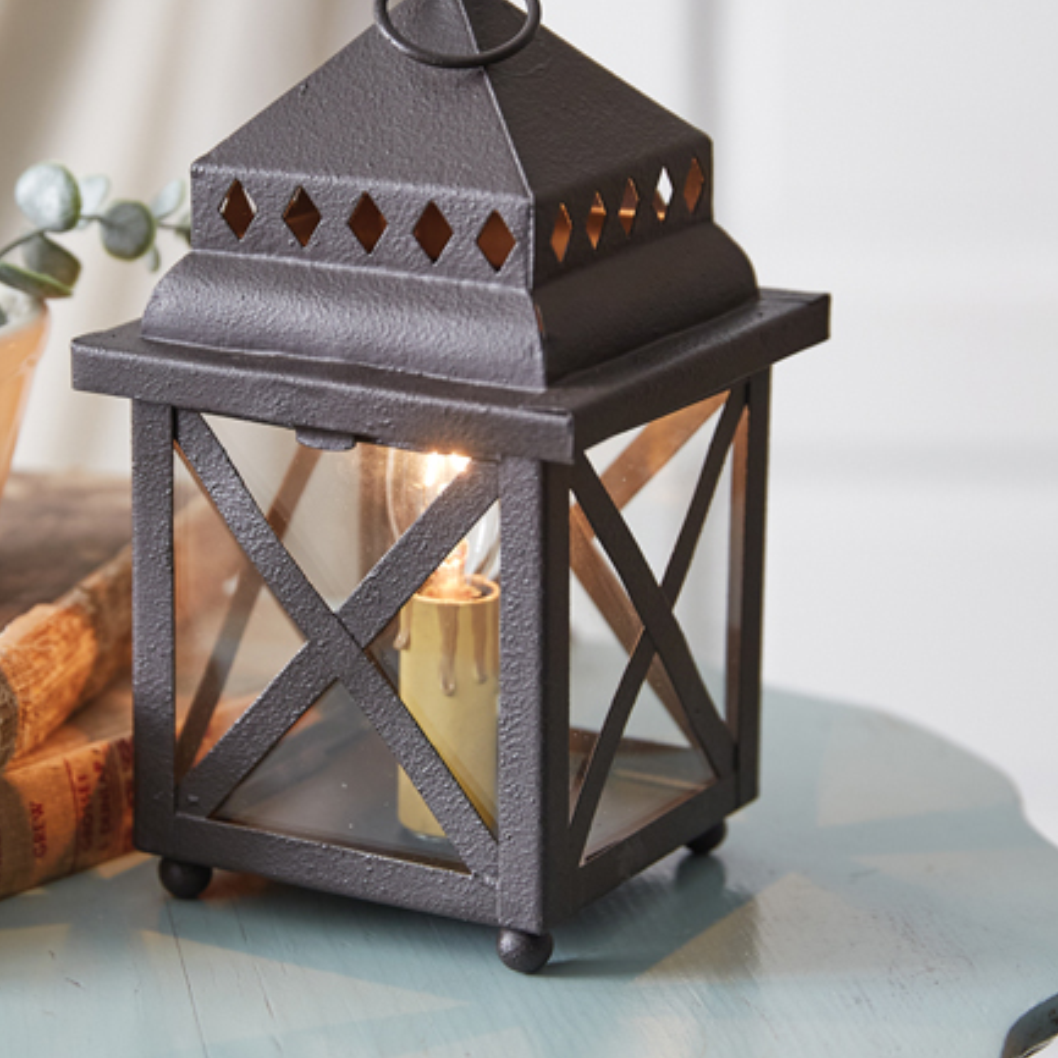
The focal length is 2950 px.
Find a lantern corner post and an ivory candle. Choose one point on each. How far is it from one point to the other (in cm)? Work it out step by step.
Lantern corner post: at (531, 712), depth ≈ 65.0 cm
Ivory candle: at (453, 685), depth ≈ 68.1 cm
Difference across the image ≈ 1.7 cm
Depth difference = 68.1 - 65.0 = 3.1 cm
Straight-line distance = √(difference across the image² + depth difference²) = √(1.7² + 3.1²) = 3.5 cm
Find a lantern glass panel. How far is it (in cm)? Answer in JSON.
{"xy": [614, 631], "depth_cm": 71.1}
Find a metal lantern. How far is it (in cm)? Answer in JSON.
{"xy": [448, 482], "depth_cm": 66.1}
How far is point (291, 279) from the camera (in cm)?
66.8
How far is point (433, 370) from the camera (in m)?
0.647
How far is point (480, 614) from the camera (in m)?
0.681
